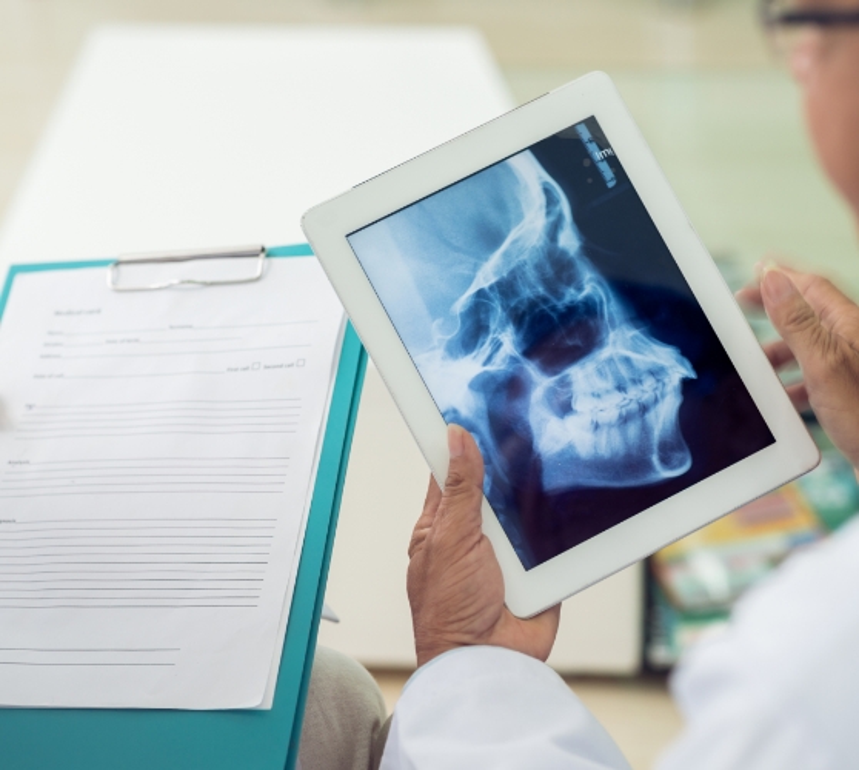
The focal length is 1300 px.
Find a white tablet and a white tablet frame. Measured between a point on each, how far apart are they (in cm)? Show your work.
White tablet: at (562, 341), depth ~ 72.7 cm
White tablet frame: at (685, 257), depth ~ 74.5 cm
Offset across the image ~ 8.7 cm
Depth offset = 74.5 - 72.7 = 1.8 cm
Straight-line distance = sqrt(offset across the image**2 + depth offset**2) = sqrt(8.7**2 + 1.8**2) = 8.9 cm
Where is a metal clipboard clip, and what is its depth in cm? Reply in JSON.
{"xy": [187, 257], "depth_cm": 80.5}
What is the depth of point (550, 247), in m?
0.728
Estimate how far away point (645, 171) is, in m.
0.742
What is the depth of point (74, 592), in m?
0.710
